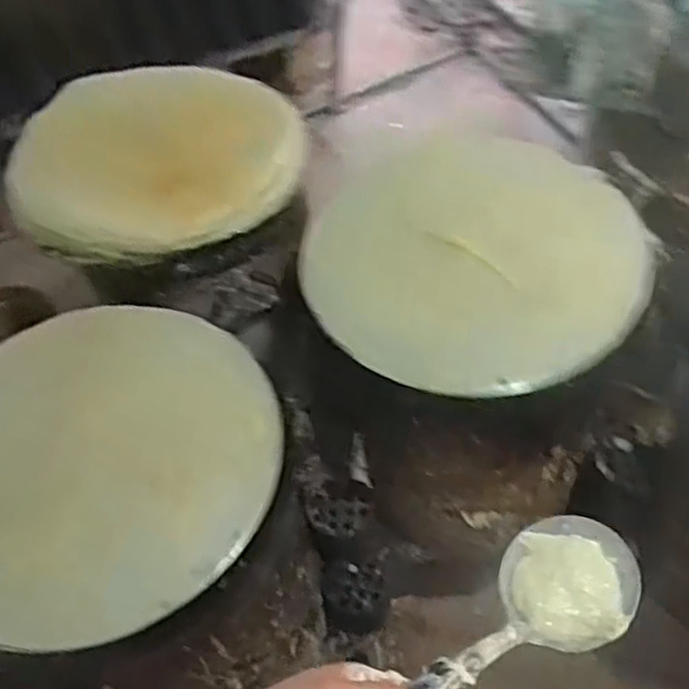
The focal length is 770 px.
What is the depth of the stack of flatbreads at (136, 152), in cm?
96.9
